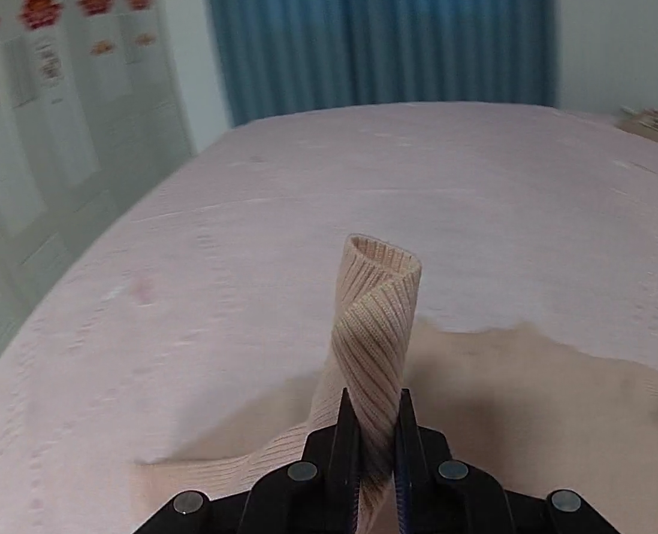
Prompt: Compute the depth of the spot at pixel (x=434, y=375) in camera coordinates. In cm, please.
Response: approximately 29.9 cm

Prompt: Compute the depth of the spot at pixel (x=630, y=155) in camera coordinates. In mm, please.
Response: approximately 745 mm

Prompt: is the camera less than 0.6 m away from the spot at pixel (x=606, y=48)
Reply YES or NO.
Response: NO

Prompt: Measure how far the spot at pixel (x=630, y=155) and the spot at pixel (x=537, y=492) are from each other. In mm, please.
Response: approximately 1003 mm

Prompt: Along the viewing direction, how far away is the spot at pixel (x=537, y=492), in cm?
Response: approximately 19.7 cm

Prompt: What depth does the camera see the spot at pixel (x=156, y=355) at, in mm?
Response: approximately 408 mm

